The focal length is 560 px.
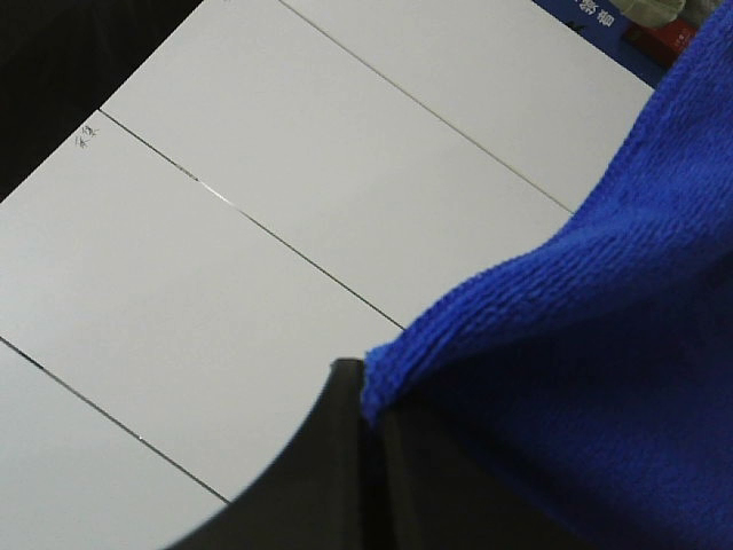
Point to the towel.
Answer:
(572, 378)

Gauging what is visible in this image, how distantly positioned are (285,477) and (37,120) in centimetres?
275.8

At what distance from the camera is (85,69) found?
2.48m

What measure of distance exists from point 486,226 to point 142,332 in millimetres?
638

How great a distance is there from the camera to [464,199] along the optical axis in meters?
1.08

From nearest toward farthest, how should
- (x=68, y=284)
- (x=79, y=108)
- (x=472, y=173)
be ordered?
(x=68, y=284)
(x=472, y=173)
(x=79, y=108)

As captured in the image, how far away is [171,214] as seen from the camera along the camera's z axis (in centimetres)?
96.1

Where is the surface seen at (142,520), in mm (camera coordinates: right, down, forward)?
(-330, 403, 850)

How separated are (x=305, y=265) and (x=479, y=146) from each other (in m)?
0.42

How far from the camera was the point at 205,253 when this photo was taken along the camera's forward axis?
0.96 m

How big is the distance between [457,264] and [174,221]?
510 mm

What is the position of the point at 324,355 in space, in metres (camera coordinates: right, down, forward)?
(-0.069, 0.183, 0.977)

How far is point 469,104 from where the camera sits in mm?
1122

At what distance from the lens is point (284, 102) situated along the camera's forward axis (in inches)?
41.43

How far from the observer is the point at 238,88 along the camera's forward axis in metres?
1.04

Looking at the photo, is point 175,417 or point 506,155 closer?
point 175,417

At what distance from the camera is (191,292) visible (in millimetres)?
941

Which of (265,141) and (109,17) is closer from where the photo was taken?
(265,141)
